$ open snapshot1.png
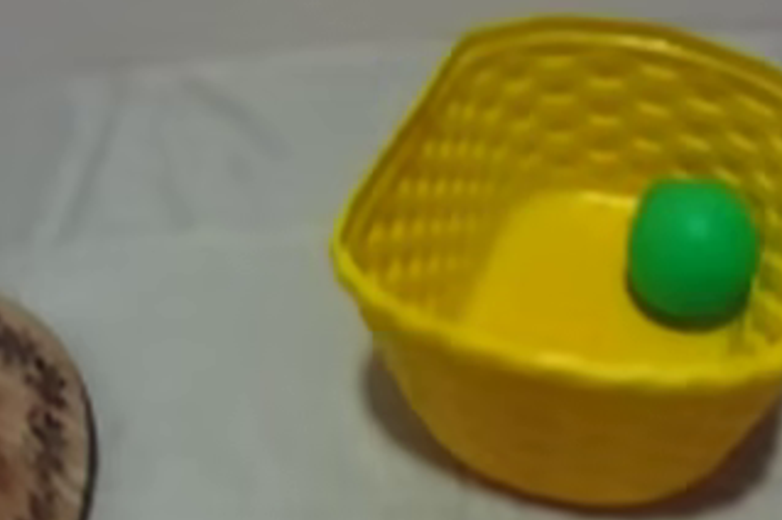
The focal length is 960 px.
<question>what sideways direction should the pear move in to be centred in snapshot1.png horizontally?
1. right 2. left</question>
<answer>2. left</answer>
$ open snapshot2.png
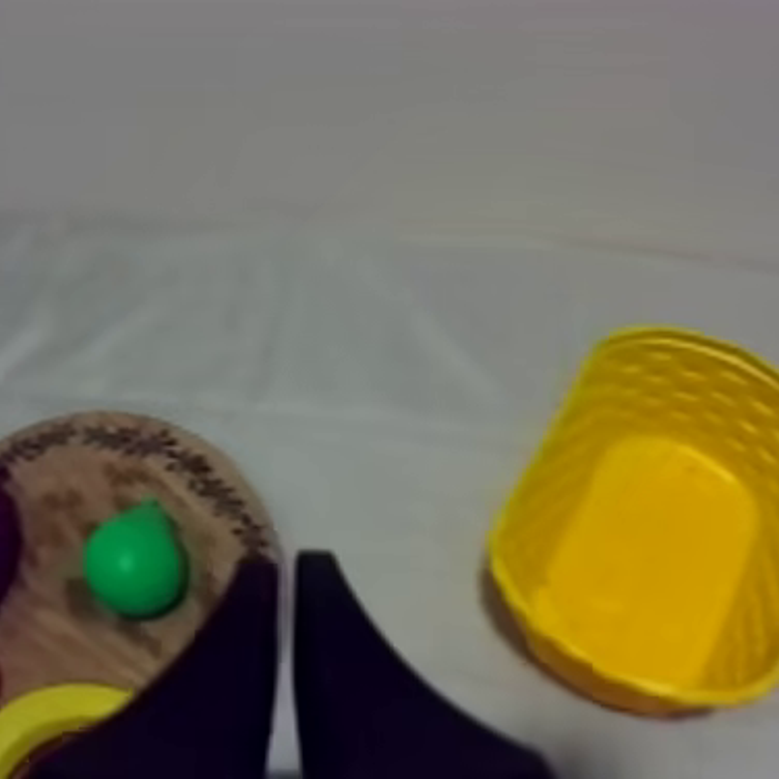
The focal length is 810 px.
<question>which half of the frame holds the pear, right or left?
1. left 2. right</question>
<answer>1. left</answer>
